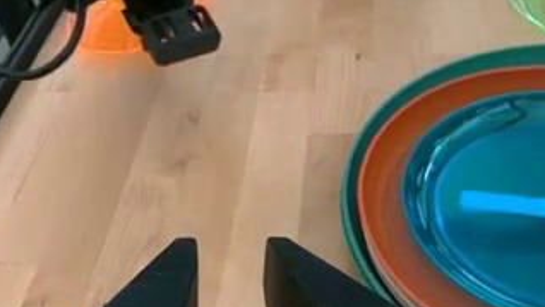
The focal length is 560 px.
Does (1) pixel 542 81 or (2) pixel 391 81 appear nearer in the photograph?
(1) pixel 542 81

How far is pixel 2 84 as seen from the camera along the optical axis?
0.539m

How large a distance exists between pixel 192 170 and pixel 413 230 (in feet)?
0.616

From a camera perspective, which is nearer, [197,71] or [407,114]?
[407,114]

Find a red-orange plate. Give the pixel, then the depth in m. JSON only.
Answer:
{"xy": [389, 196], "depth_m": 0.349}

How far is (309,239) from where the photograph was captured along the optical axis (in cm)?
39.2

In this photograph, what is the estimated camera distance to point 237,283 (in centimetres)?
37.2

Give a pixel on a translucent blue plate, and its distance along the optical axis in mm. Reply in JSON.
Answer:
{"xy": [544, 204], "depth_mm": 349}

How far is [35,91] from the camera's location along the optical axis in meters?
0.548

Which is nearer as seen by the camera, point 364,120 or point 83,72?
point 364,120

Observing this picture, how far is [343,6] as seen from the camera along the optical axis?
575 mm

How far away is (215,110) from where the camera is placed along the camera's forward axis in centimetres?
49.3

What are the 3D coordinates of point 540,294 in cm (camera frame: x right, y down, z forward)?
(13.7, 7.4, 31.2)

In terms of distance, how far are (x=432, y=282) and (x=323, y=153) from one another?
159 millimetres

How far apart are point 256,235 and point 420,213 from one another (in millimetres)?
115

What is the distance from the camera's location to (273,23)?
57.1cm

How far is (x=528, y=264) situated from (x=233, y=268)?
0.175 m

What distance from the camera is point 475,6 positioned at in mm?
545

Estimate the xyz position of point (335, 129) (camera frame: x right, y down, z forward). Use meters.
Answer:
(0.048, -0.019, 0.460)
